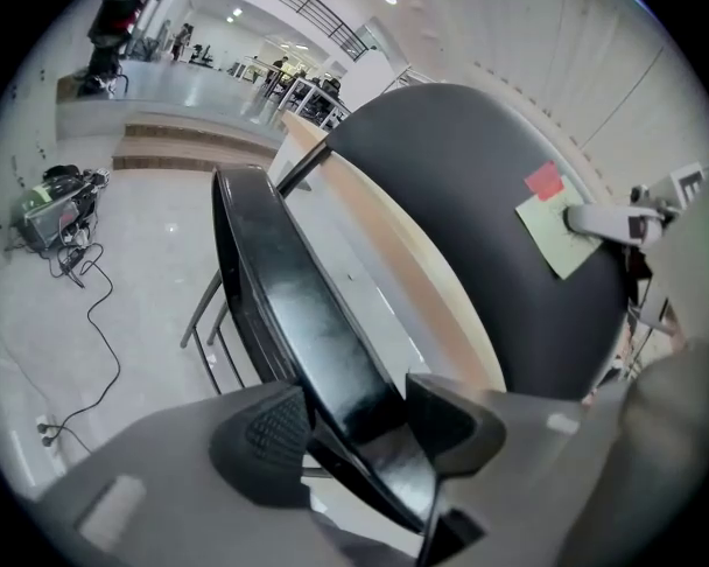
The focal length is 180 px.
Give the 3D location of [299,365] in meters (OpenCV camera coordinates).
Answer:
(-0.026, 0.039, 0.076)

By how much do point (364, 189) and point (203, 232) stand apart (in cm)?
100.4

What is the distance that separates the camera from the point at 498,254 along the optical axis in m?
0.139

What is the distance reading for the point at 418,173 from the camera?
160 mm

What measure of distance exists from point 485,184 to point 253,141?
1902mm

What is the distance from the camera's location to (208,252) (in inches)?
28.89

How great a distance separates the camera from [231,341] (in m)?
0.617

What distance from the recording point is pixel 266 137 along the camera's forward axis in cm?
138.4

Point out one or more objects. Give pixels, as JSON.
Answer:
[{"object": "black seat", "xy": [295, 306]}]

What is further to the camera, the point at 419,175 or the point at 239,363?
the point at 239,363

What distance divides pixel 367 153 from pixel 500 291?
0.210 m

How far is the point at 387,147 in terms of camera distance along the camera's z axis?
6.61 inches

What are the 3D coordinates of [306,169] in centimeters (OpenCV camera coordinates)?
(-7.4, -17.4, 23.8)

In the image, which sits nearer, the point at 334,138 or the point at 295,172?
the point at 334,138

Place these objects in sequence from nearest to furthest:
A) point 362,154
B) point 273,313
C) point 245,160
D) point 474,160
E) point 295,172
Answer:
point 273,313
point 474,160
point 362,154
point 295,172
point 245,160

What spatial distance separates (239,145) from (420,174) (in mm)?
1806

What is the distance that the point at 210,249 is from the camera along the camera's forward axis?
2.457 ft

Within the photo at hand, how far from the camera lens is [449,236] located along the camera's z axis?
0.519 ft
